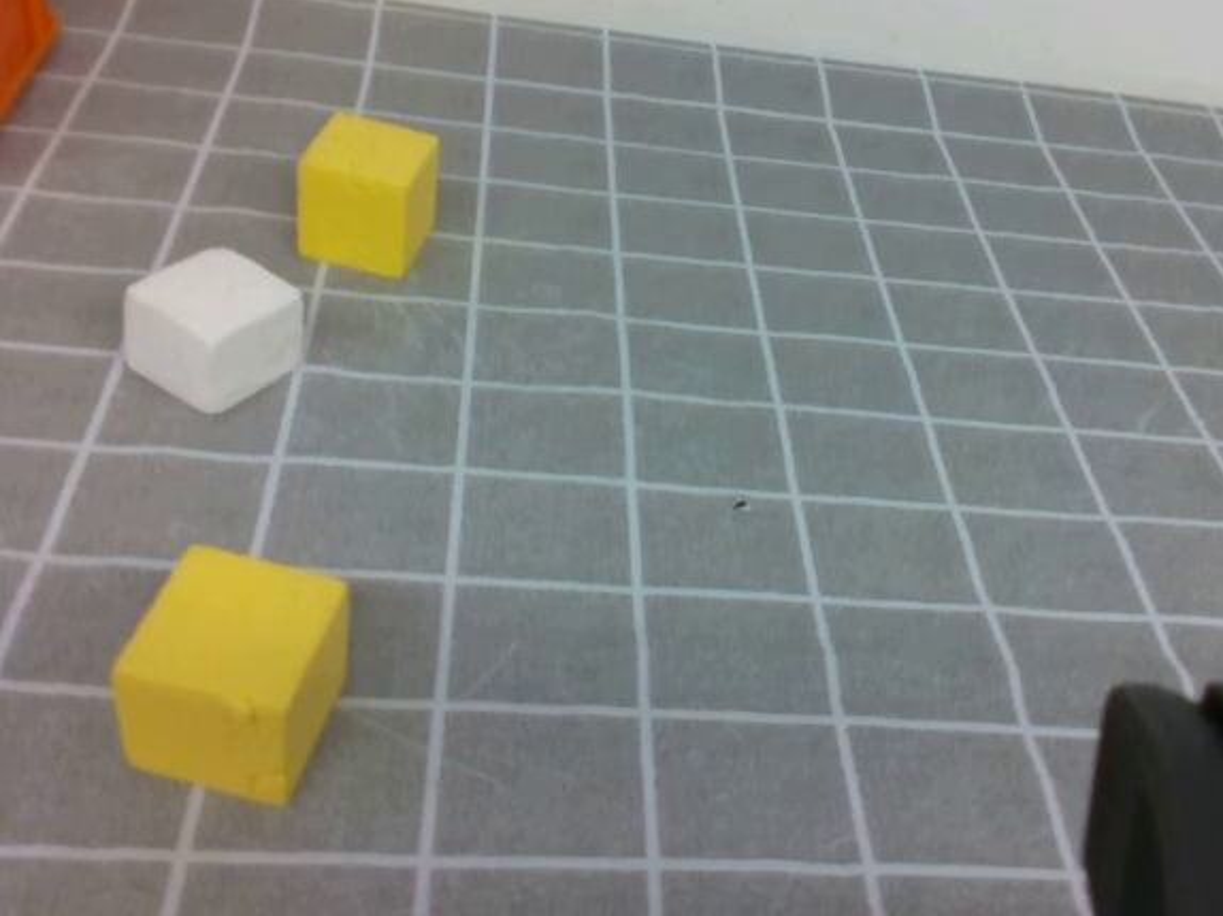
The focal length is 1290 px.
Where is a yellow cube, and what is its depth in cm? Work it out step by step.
Pixel: (229, 672)
Endpoints: (202, 781), (257, 560)
Size in the image = √((257 - 202)² + (781 - 560)²) = 228 px
Physical size ≈ 4.7 cm
Distance from the camera = focal length × physical size / size in the image = 1290 × 4.7 / 228 = 26.6 cm
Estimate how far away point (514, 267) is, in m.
0.45
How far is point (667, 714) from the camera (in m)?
0.31
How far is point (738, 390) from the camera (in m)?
0.42
